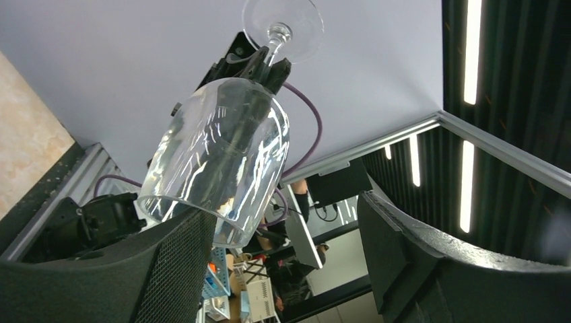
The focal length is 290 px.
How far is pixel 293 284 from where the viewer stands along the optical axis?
13.891 ft

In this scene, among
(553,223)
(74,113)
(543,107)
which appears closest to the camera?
(74,113)

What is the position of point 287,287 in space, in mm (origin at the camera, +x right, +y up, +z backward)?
(-36, -1841, -4232)

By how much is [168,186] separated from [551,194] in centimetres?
255.7

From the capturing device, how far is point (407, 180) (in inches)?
155.82

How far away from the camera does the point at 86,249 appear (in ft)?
1.480

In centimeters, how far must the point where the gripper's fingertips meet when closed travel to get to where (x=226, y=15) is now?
62.6

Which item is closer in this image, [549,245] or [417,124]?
[417,124]

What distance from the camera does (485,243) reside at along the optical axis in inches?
111.16

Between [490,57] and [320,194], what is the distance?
5.880 feet

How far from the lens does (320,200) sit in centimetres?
103.3

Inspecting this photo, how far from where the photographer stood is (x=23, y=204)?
1.506ft

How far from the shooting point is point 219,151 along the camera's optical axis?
0.420 feet

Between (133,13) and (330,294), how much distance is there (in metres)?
4.151

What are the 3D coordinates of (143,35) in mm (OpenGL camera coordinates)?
(-322, 278, -634)

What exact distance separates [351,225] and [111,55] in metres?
4.118

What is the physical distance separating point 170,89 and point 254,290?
2.699 m

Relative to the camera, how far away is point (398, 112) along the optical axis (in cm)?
86.9

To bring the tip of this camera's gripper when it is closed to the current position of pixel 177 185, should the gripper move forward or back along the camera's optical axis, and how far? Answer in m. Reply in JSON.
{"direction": "back", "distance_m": 0.027}

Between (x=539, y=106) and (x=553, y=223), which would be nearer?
(x=539, y=106)

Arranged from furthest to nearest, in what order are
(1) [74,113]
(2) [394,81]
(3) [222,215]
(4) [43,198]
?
1. (2) [394,81]
2. (1) [74,113]
3. (4) [43,198]
4. (3) [222,215]

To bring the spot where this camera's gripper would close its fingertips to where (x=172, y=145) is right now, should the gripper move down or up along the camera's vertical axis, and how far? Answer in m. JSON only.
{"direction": "up", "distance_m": 0.027}

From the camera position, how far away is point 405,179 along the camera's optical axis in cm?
403.3

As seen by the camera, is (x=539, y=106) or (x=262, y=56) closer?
(x=262, y=56)

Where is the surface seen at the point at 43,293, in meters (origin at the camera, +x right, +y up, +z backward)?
(-0.039, -0.021, -0.045)

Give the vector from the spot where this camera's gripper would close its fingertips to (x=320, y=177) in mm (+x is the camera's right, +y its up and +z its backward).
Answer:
(108, -39, -887)

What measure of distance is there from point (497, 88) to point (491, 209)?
3.852 feet
